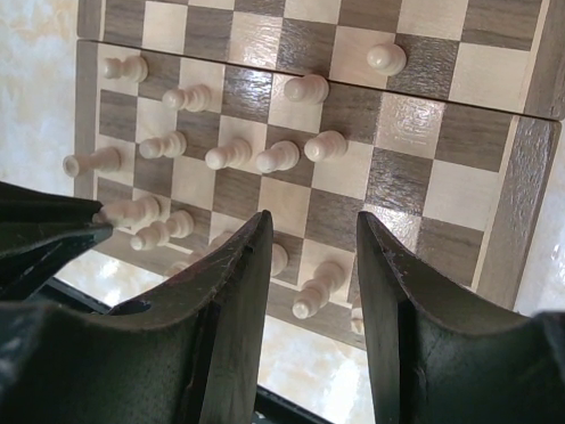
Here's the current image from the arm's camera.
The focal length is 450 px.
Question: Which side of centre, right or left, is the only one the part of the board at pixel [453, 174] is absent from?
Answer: left

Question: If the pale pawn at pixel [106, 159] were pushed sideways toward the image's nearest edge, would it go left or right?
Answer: left

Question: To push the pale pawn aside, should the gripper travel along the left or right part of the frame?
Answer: left

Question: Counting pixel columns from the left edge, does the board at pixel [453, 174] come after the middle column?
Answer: yes

